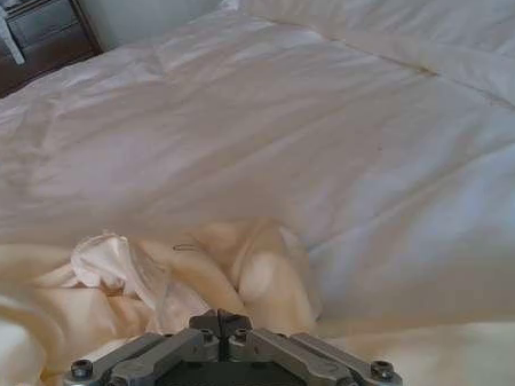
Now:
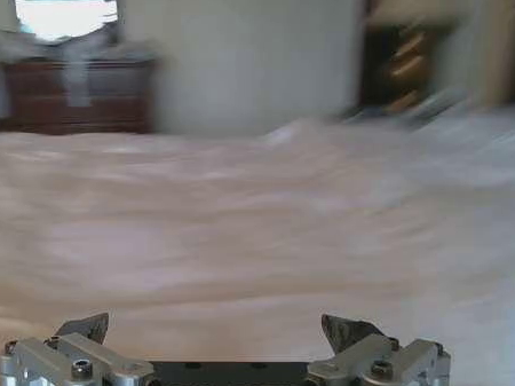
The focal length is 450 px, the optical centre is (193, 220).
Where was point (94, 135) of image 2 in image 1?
[45, 77]
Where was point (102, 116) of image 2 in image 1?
[48, 62]
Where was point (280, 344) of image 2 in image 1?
[305, 178]
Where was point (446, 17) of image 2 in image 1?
out of view
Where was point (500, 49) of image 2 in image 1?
out of view
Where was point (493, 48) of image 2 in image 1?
out of view
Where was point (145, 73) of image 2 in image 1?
out of view
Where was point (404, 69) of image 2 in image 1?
out of view
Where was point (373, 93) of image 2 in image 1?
out of view
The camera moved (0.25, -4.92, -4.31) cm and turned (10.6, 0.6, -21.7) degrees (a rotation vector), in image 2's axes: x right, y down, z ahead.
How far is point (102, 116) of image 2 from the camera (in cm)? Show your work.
Same point in image 1: (48, 62)
Lens distortion: small
With the camera's turn undone = (48, 62) rotated by (-10.6, -0.6, 21.7) degrees = (101, 108)
Disparity in y = 108 - 116 = -8 px, too small to triangulate
Depth ~ 307.2 cm
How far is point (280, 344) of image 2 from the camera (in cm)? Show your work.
Same point in image 1: (305, 178)
Lens distortion: small
With the camera's turn undone = (305, 178) rotated by (-10.6, -0.6, 21.7) degrees = (293, 303)
Disparity in y = 303 - 344 = -41 px
Pixels from centre = 303 - 220 = 83 px
Depth = (focal length * move down - pixels from centre * move ahead) / disparity = (450 * (-4.92) - 83 * (-4.31)) / (-41) = (-2214 - (-357.73)) / (-41) = -1856.27 / (-41) = 45.3 cm
